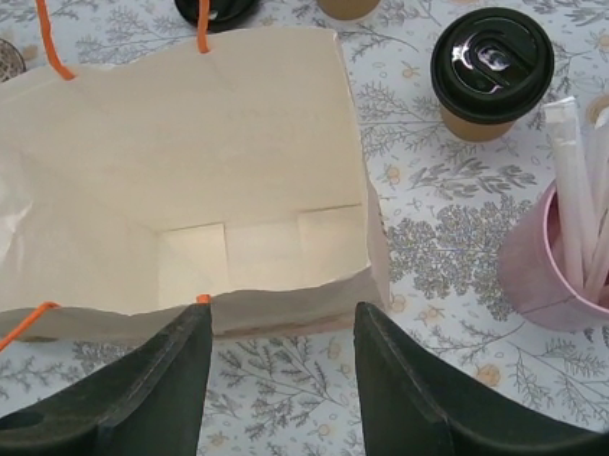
Prompt: Before I pick it up, is the black lid located at (492, 64) wider than 0.04m? Return JSON.
Response: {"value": true}

Prompt: depth of the cup located at (534, 283)
(in m) Return JSON.
Response: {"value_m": 0.381}

